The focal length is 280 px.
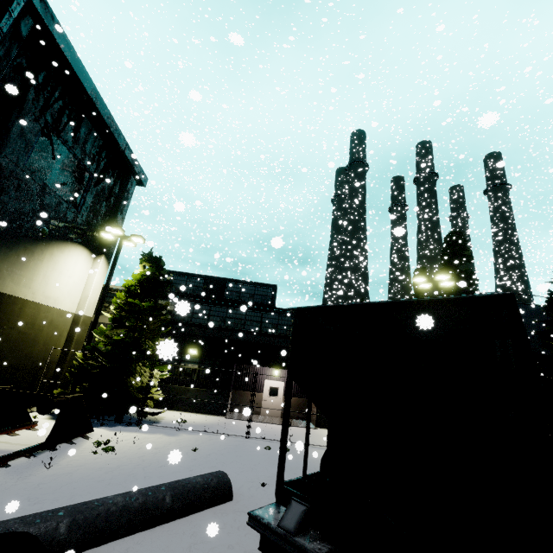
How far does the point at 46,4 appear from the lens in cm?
1069

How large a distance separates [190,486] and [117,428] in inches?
317

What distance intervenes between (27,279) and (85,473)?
31.1 feet

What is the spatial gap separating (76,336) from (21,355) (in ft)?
9.93

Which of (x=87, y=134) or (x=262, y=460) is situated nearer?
(x=262, y=460)

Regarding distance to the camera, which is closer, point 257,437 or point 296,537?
point 296,537

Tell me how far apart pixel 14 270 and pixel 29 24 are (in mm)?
9708

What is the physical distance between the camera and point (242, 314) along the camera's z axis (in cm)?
2067

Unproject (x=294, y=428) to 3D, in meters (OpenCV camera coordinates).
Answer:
(1.13, 9.67, 17.62)

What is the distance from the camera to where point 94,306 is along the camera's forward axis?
17.3 metres

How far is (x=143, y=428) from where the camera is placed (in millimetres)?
8039

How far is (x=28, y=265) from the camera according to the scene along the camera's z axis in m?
12.7

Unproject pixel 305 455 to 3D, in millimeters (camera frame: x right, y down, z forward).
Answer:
(484, 2996, 4621)

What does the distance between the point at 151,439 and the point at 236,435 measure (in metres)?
4.23

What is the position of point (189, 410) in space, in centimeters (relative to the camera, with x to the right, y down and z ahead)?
(-575, 890, 1831)

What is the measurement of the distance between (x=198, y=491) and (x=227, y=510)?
87 cm

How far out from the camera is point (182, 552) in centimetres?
515

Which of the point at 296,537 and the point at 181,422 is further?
the point at 181,422

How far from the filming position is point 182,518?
6227 millimetres

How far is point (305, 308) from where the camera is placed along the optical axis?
4.64 m

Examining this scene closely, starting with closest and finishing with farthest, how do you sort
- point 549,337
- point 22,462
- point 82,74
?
point 22,462 → point 82,74 → point 549,337

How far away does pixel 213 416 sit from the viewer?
18234 mm

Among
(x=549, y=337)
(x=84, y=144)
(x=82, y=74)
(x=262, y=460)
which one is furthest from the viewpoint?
(x=549, y=337)
